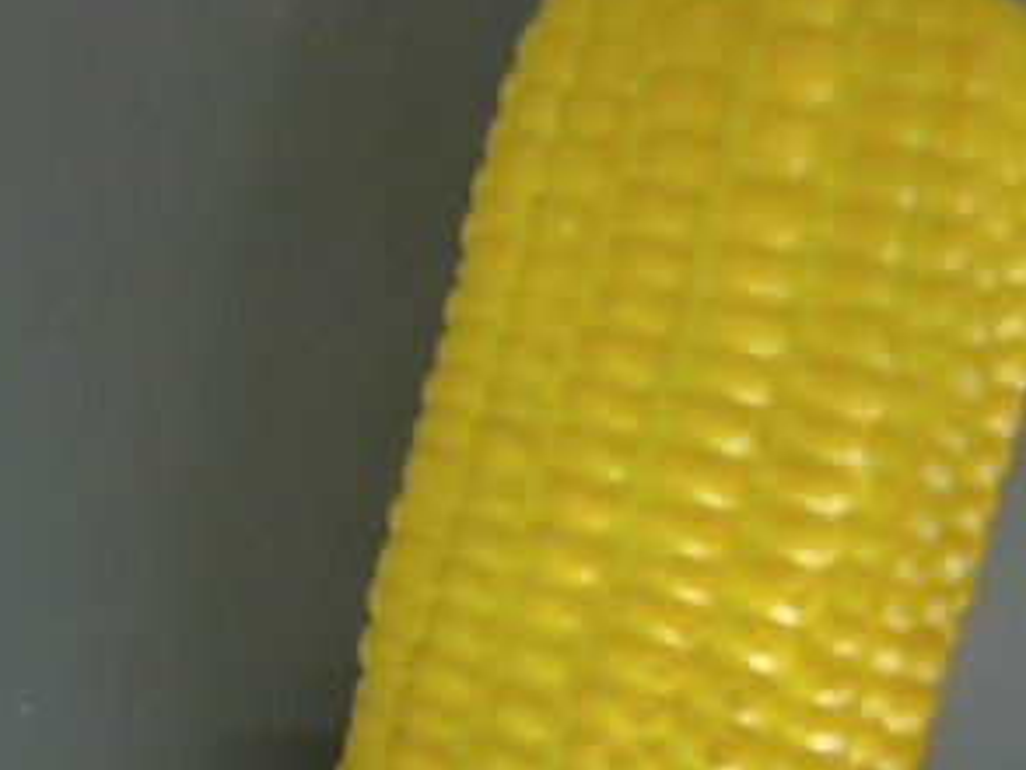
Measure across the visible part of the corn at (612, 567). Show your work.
Actual size ≈ 4.7 cm
Edge pixels: (389, 511), (950, 652)
Size in the image = √((950 - 389)² + (652 - 511)²) = 578 px
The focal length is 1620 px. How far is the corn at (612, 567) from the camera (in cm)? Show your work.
Distance = focal length × actual size / size in the image = 1620 × 4.7 / 578 = 13.2 cm
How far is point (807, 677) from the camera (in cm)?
12.5
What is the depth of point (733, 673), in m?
0.12
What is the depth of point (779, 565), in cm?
12.4
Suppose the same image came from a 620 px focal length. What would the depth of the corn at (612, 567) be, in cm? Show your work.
Distance = focal length × actual size / size in the image = 620 × 4.7 / 578 = 5.0 cm
